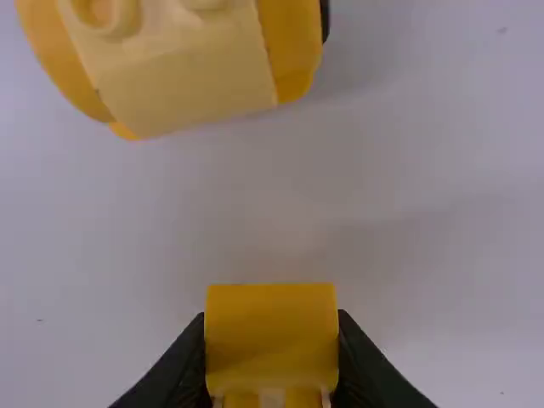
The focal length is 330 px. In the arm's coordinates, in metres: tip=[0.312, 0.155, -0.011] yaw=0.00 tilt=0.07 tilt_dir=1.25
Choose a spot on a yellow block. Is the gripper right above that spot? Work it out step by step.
Yellow block: pixel (272, 336)
Going straight down, the gripper lands at: (275, 330)
Error right in the image ≈ -0.001 m
Error up in the image ≈ 0.010 m
Image right, in the arm's axes = (cos(yaw), sin(yaw)) = (cos(0.00), sin(0.00)) = (1.000, 0.000)
Image up, in the arm's axes = (-sin(yaw), cos(yaw)) = (0.000, 1.000)
Move = error right × image right + error up × image up = -0.001 × (1.000, 0.000) + 0.010 × (0.000, 1.000) = (-0.001, 0.010) m
Goal = tip + move = (0.312, 0.155) + (-0.001, 0.010) = (0.311, 0.165) m
Length of the move = √((-0.001)² + 0.010²) = 0.010 m
Lined up (within 0.02 m)? 0.010 < 0.02, so yes
